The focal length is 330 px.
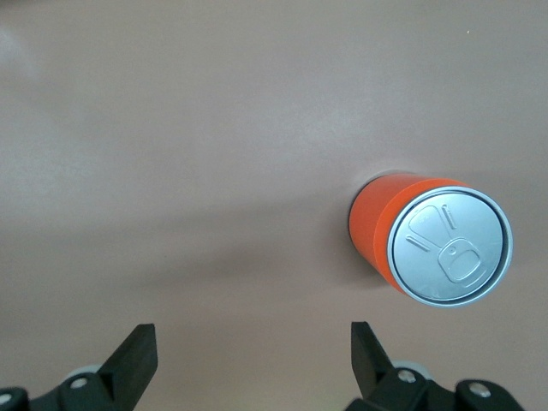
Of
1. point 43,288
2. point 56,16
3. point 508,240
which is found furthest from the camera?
point 43,288

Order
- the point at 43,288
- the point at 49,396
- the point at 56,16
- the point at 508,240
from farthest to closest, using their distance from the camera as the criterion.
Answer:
the point at 43,288 > the point at 56,16 > the point at 508,240 > the point at 49,396

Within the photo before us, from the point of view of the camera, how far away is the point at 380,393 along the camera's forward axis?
0.097m

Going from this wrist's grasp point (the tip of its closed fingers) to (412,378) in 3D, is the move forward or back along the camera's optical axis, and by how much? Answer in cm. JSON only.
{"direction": "back", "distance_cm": 5.8}

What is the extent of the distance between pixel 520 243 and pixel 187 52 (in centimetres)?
72.4

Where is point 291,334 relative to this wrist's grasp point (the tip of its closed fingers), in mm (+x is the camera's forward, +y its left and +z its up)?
(506, -42, -199)

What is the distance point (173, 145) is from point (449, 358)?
2.276ft

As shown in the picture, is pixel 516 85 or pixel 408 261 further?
pixel 516 85

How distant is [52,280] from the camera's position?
65.8 centimetres

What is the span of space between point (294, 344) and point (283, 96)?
0.488 m

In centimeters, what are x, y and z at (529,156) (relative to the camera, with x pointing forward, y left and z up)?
(61.1, -47.2, 9.4)

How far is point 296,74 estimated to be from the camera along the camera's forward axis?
1.954 feet

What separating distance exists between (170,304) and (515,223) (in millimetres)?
693

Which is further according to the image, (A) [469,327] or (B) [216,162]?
(A) [469,327]

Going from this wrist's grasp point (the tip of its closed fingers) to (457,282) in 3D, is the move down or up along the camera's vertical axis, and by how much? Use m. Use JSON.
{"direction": "down", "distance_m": 0.041}

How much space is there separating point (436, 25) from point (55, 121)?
28.13 inches

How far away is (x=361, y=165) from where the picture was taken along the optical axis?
618mm

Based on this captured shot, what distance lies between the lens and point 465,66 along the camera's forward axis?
0.590 metres

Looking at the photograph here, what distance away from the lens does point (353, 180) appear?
2.042ft

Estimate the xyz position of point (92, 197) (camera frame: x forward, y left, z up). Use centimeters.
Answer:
(63.3, 35.2, 1.8)

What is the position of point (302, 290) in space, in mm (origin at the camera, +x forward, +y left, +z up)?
(656, -52, -166)

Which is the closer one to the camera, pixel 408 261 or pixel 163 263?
pixel 408 261

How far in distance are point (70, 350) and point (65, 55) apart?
58.2 cm

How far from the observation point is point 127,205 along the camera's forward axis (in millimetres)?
635

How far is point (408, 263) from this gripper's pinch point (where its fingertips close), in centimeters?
33.1

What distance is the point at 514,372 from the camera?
67.5cm

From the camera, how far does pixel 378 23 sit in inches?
22.88
